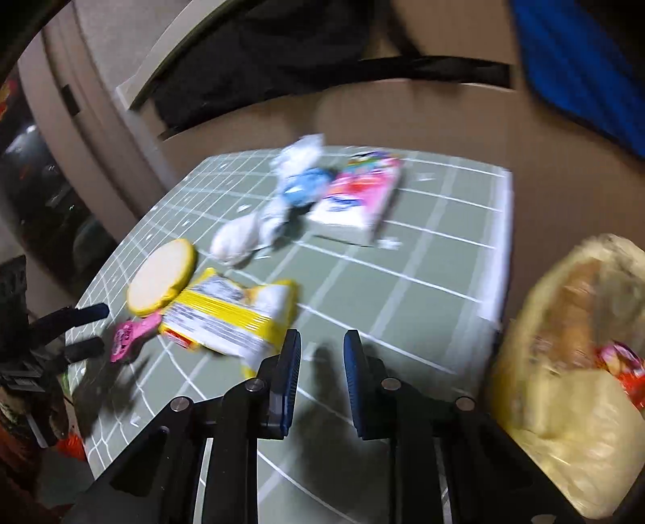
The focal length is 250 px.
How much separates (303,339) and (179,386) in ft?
0.361

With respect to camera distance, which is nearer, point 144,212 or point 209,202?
point 209,202

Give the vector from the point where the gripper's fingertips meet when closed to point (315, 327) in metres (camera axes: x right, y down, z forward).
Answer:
(-0.004, -0.001, 0.033)

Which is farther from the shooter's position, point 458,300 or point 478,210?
point 478,210

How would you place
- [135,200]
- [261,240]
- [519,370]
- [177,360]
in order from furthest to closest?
[135,200] > [261,240] > [177,360] > [519,370]

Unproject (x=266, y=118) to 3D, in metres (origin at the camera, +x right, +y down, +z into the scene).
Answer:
(-0.092, -0.261, 0.354)

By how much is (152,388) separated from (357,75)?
39.0cm

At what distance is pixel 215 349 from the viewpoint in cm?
13.7

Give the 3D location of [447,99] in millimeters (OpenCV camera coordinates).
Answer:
(134, -185, 190)

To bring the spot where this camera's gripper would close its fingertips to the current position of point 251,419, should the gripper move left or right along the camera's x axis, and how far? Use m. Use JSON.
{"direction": "left", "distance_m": 0.022}

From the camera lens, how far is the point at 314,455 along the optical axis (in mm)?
110

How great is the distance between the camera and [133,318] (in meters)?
0.231

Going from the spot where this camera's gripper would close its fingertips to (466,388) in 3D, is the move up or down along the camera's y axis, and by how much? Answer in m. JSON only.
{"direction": "down", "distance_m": 0.026}

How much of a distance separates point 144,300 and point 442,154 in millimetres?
376

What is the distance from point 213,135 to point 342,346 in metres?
0.534

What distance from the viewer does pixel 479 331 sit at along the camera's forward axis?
124mm

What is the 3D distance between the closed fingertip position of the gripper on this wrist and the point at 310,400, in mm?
39

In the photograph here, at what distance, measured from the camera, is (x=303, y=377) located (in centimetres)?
14.2

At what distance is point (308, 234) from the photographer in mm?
222

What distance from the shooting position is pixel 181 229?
31.6 centimetres

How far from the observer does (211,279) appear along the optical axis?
0.182 metres

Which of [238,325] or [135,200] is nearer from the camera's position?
[238,325]

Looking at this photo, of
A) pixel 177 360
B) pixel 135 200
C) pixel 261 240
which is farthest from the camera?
pixel 135 200

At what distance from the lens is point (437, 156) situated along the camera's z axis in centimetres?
23.7

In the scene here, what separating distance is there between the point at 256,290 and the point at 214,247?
7.3 centimetres

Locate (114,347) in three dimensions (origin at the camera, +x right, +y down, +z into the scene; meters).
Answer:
(-0.219, 0.078, 0.187)
